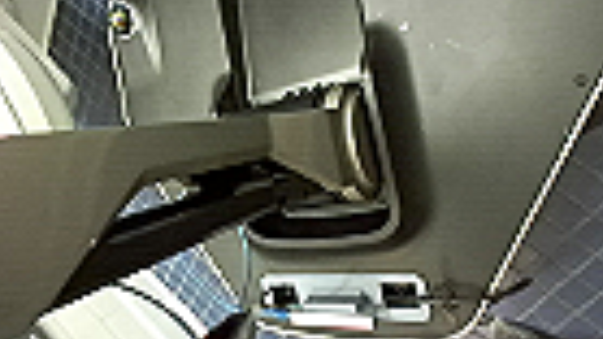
> What's the depth of the point at (x=366, y=23) in this frame? (Unit: centimetres) Round it. Just the number.
40
> What's the depth of the point at (x=375, y=19) in this frame? (Unit: centimetres) Round it. Just the number.
39
> What's the depth of the point at (x=310, y=19) in this frame? (Unit: centimetres) Round it. Just the number.
47
> What's the depth of the point at (x=422, y=206) in this frame? (Unit: centimetres) Round it. Just the number.
41
